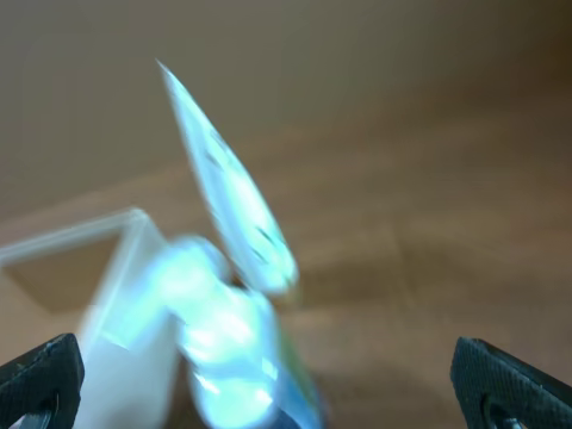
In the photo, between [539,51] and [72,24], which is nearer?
[72,24]

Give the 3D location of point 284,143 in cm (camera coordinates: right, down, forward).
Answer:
(-0.3, -11.0, 60.2)

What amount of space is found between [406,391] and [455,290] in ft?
0.30

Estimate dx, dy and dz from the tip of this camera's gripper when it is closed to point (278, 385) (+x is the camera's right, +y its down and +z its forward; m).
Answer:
(-0.002, 0.049, 0.093)

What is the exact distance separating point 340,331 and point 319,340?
0.02 metres

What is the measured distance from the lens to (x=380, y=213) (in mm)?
407

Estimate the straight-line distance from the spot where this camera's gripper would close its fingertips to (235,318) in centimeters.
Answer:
9.3

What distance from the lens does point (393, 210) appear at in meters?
0.40

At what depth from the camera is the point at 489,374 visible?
0.266 feet

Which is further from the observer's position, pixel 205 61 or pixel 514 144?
pixel 205 61

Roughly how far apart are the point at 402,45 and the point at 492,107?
6.22 inches

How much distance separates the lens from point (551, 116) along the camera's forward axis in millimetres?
440

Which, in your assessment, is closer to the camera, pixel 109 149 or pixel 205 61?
pixel 205 61

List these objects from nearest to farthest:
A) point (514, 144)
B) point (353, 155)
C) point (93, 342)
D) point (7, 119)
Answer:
point (93, 342) → point (514, 144) → point (353, 155) → point (7, 119)

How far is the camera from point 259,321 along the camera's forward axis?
18.8cm

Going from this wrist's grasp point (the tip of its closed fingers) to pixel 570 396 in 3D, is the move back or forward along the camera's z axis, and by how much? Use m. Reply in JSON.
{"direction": "back", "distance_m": 0.030}

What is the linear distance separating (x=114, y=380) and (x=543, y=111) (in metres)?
0.52

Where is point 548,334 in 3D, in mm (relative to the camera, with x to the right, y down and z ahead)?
(176, 81, 261)

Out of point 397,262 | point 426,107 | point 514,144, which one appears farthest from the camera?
point 426,107

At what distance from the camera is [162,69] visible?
564 mm

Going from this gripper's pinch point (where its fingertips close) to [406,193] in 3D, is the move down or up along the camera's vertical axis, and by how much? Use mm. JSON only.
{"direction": "up", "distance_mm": 57}

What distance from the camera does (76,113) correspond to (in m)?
0.60

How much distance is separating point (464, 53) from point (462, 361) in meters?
0.59

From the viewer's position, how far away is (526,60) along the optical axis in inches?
21.93

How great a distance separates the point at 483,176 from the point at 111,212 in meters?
0.53

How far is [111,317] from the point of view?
0.27 meters

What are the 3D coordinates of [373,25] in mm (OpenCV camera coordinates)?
(122, -263, 538)
